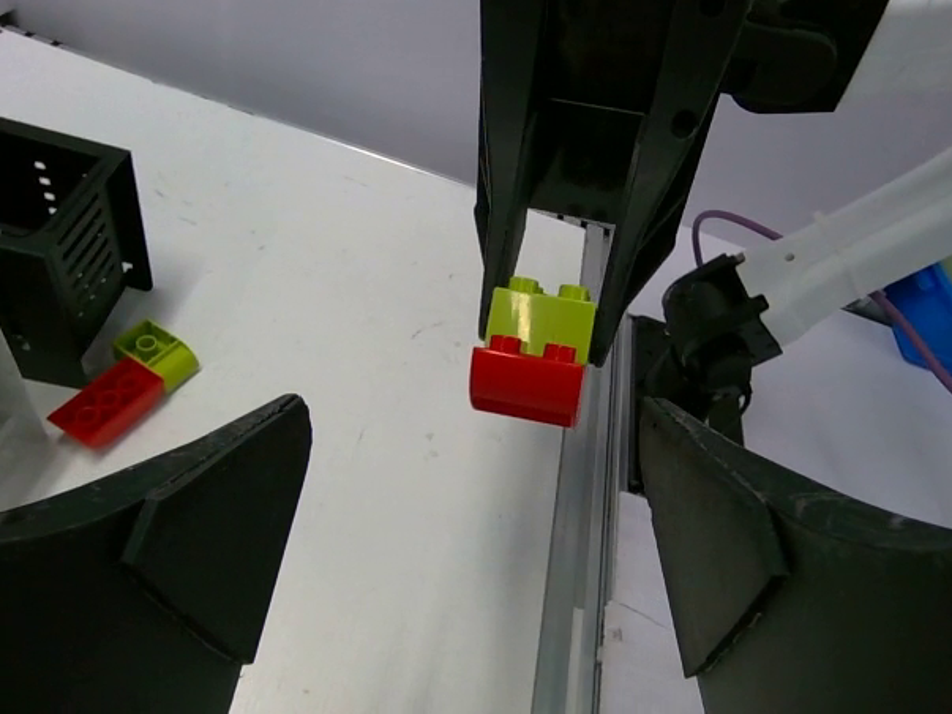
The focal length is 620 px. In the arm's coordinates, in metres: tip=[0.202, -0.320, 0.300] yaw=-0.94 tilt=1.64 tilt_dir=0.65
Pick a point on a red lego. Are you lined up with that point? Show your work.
Red lego: pixel (521, 386)
Where the gripper would land if it went straight down: (344, 704)
Gap right in the picture: about 0.019 m
Gap up in the picture: about 0.022 m
Picture right, in the arm's axes = (cos(yaw), sin(yaw)) = (cos(-0.94), sin(-0.94)) = (0.590, -0.808)
Picture up, in the arm's axes = (-sin(yaw), cos(yaw)) = (0.808, 0.590)
Move = gap right * picture right + gap up * picture up = 0.019 * (0.590, -0.808) + 0.022 * (0.808, 0.590) = (0.029, -0.002) m
Goal = tip + move = (0.202, -0.320) + (0.029, -0.002) = (0.231, -0.322) m
Distance to move = sqrt(0.029^2 + (-0.002)^2) = 0.029 m
Lined up (within 0.02 m)? 0.029 >= 0.02, so no
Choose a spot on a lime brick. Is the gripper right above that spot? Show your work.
Lime brick: pixel (149, 343)
Where the gripper would land if it went straight down: (344, 704)
Gap right in the picture: about -0.179 m
Gap up in the picture: about 0.213 m
Picture right, in the arm's axes = (cos(yaw), sin(yaw)) = (cos(-0.94), sin(-0.94)) = (0.590, -0.808)
Picture up, in the arm's axes = (-sin(yaw), cos(yaw)) = (0.808, 0.590)
Move = gap right * picture right + gap up * picture up = -0.179 * (0.590, -0.808) + 0.213 * (0.808, 0.590) = (0.066, 0.270) m
Goal = tip + move = (0.202, -0.320) + (0.066, 0.270) = (0.268, -0.050) m
Distance to move = sqrt(0.066^2 + 0.270^2) = 0.278 m
Lined up (within 0.02 m)? 0.278 >= 0.02, so no
